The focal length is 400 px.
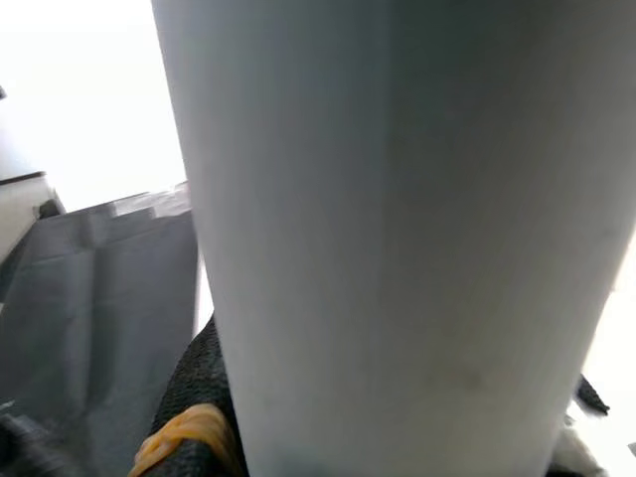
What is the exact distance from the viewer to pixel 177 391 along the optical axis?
0.206 ft

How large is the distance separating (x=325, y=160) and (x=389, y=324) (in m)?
0.021

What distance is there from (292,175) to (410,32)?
0.018m

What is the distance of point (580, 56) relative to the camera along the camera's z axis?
0.038 metres

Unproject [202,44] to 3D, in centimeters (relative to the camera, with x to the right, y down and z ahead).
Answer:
(-1.3, -2.1, 4.4)

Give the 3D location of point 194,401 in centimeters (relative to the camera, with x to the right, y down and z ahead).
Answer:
(-1.9, 2.5, 6.1)

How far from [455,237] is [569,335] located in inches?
0.96

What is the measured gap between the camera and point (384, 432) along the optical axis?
55 mm

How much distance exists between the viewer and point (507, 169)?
4.1 centimetres

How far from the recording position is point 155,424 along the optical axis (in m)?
0.060

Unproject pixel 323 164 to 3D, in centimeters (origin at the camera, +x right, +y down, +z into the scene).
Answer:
(0.1, -0.8, 4.3)

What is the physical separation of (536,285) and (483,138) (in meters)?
0.020

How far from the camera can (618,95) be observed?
40 mm

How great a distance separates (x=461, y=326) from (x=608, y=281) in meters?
0.023

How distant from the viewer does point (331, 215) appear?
0.045 metres

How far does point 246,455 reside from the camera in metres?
0.061

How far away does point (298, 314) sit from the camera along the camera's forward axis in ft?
0.166
